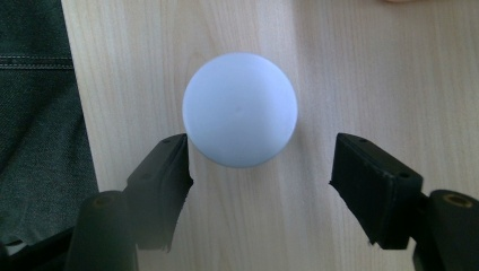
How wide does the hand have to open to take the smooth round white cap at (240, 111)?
I'd put it at 4.0 cm.
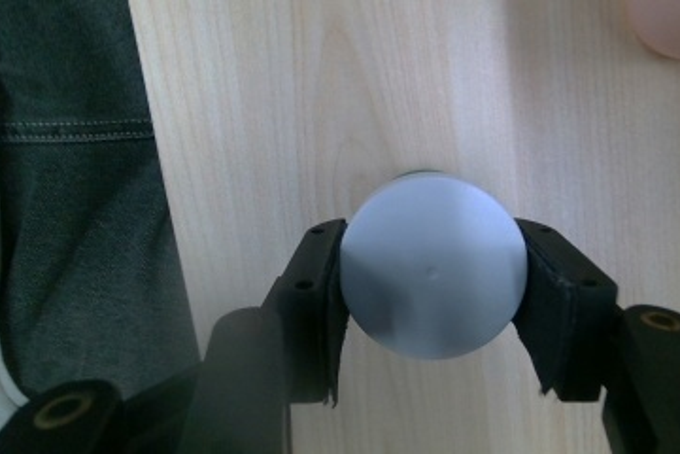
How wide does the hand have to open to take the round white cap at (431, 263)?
I'd put it at 3.4 cm.
